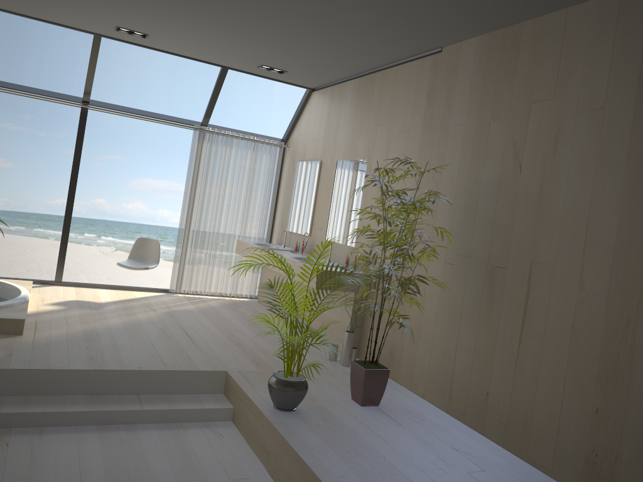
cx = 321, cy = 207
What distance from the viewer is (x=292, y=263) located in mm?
5357

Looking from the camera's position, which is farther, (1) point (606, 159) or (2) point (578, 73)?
(2) point (578, 73)

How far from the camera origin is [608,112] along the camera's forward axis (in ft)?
10.1

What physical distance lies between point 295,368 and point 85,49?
14136mm

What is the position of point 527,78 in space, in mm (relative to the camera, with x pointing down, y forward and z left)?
(-855, 3667, -1361)

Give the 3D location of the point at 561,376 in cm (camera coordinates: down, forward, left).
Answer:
(95, 313, -135)

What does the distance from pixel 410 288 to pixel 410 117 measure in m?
1.72

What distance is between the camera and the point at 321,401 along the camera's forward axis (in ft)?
12.4

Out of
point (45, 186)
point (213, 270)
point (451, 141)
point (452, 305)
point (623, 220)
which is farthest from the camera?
point (45, 186)

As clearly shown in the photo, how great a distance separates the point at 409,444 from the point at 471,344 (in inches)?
34.3

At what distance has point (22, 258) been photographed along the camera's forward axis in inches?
600

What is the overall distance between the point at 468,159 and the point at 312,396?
2030 mm

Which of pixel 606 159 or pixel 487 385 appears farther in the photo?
pixel 487 385

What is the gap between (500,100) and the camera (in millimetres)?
3865

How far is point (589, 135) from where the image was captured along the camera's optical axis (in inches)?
125

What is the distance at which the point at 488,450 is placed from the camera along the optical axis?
132 inches

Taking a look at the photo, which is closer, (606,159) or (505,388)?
(606,159)

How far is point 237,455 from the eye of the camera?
337 centimetres

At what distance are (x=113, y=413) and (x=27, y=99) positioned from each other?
13924mm

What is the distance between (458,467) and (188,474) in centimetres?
148

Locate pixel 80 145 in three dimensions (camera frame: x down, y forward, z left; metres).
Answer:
(-0.71, 6.35, 2.76)

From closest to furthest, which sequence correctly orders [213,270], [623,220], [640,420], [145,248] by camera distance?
[640,420] → [623,220] → [145,248] → [213,270]

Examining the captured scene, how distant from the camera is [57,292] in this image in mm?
5974
